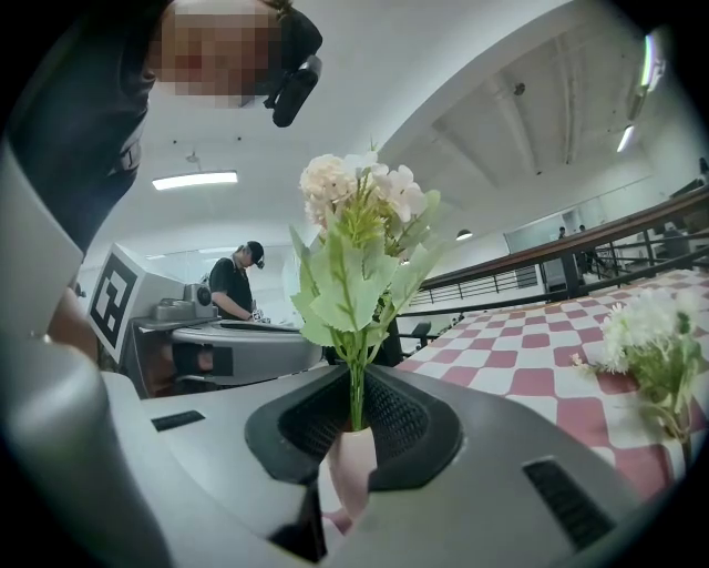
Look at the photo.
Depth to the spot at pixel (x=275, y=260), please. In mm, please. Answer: 3535 millimetres
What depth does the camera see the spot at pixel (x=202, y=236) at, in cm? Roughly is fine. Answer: 272 centimetres
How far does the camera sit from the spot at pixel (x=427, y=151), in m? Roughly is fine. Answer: 2.50 metres
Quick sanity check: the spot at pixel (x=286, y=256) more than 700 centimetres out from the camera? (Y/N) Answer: N
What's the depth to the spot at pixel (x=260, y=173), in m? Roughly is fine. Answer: 2.56 metres
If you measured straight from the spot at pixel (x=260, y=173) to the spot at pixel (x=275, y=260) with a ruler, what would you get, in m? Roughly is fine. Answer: 1.82 metres
